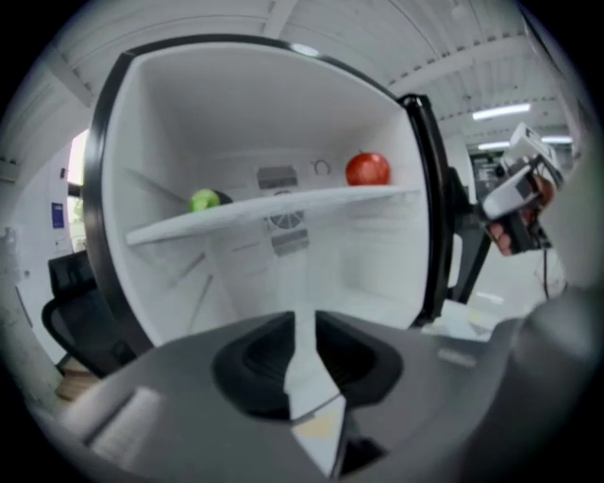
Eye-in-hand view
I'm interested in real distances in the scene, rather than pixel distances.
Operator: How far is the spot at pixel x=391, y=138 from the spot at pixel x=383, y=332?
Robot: 31.1 cm.
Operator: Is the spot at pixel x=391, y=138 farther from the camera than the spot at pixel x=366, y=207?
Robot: No.
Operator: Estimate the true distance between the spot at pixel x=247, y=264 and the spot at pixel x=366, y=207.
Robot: 29.1 cm.
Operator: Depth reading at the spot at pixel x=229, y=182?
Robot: 24.0 cm.
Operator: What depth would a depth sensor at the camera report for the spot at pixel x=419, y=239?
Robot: 22.4 cm.
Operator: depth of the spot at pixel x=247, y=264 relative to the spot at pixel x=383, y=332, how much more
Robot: 21.0 cm.
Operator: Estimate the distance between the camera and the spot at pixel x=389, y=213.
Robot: 26.6 cm.
